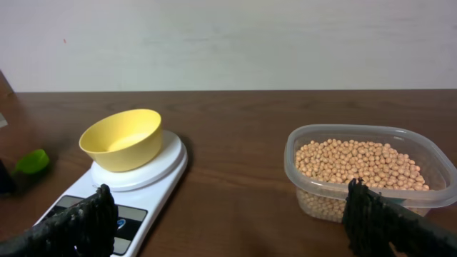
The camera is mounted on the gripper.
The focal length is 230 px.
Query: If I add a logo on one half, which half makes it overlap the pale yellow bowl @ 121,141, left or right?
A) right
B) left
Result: B
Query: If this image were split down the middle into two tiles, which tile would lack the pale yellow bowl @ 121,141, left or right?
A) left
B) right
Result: B
